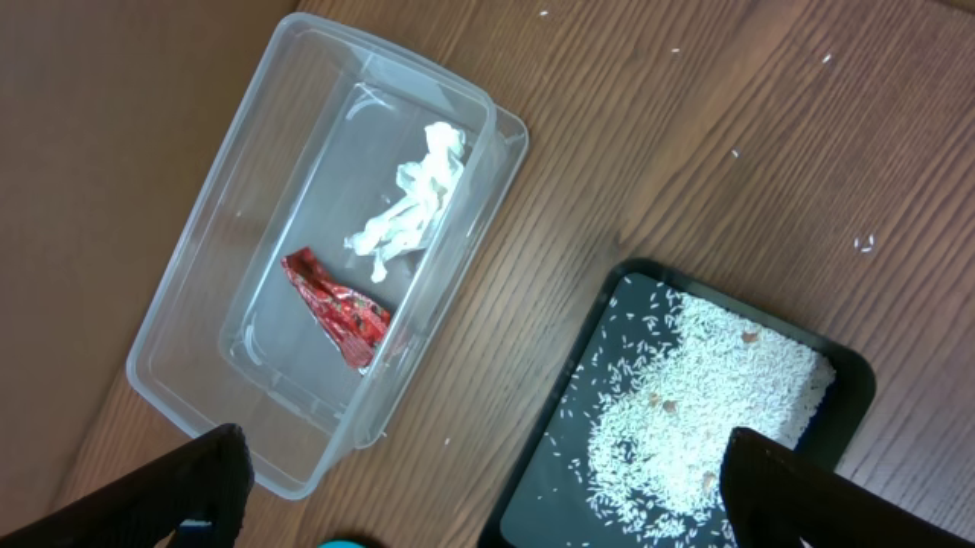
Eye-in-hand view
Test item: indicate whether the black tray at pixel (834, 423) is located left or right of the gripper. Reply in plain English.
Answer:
Right, as far as I can tell.
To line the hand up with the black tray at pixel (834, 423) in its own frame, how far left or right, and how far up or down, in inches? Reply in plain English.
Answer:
Shift 9.8 in to the right and 6.7 in down.
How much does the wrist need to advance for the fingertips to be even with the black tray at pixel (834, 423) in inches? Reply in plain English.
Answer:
About 7.9 in along the axis.
